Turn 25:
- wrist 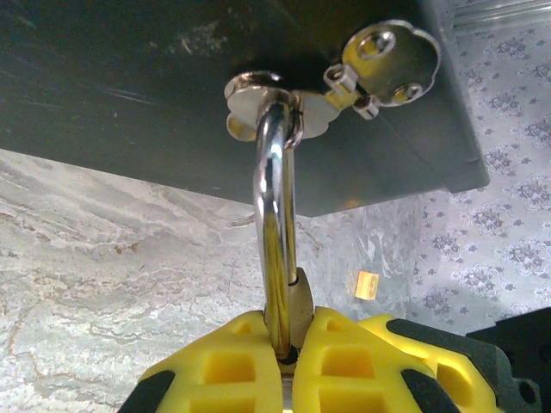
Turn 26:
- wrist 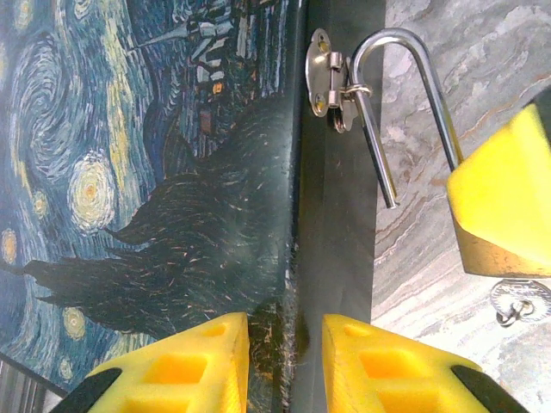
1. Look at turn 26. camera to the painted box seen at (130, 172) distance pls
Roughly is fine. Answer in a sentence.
Its depth is about 12 cm.
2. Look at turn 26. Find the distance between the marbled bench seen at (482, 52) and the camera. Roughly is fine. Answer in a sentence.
The camera is 14 cm from the marbled bench seen at (482, 52).
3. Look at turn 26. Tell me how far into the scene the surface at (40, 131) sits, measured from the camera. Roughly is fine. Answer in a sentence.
It's 15 cm away.
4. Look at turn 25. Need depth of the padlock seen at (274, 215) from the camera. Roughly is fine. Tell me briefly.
7 cm or so.
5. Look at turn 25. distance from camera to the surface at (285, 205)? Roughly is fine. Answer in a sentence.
I'd estimate 7 cm.
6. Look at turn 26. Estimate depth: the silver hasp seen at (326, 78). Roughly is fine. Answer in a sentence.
The silver hasp seen at (326, 78) sits about 9 cm away.
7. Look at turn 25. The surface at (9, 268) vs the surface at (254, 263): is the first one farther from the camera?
nope
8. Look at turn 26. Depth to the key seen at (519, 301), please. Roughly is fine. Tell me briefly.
Maybe 13 cm.
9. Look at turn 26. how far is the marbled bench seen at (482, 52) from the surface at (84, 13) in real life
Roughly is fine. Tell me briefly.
Roughly 16 cm in a straight line.
